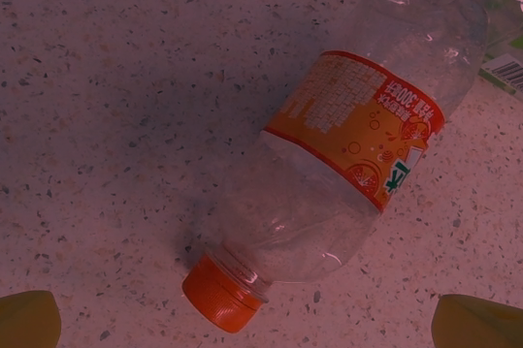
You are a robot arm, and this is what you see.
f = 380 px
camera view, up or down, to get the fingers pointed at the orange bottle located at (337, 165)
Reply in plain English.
To point straight at the orange bottle located at (337, 165), the robot's hand shifts in its camera picture up.

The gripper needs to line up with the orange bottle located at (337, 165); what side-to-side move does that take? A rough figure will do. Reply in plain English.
The TCP must translate sideways to align with the orange bottle located at (337, 165), by 0.03 m right.

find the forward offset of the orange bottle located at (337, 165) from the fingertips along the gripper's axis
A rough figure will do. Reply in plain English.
Along the gripper's pointing direction, the orange bottle located at (337, 165) lies ahead of the fingertips by 0.05 m.

